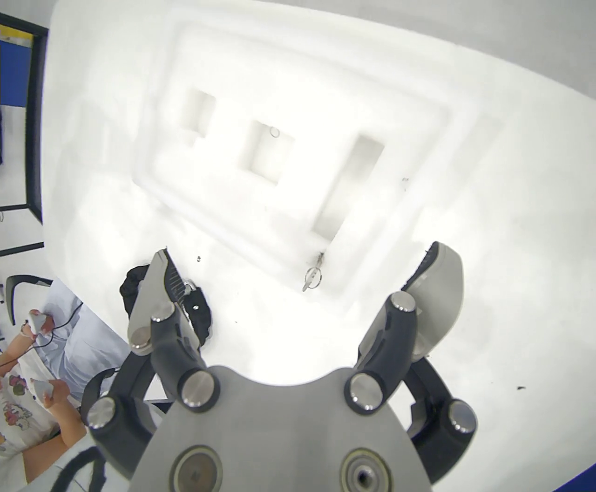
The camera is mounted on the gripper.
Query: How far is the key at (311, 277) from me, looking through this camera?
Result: 21.8cm
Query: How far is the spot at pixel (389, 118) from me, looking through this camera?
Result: 16.9cm
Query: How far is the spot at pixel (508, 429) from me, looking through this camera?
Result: 20.6cm
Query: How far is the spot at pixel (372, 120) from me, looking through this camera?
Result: 17.4cm
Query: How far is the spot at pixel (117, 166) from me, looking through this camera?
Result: 33.7cm
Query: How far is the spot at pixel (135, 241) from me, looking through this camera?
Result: 36.4cm
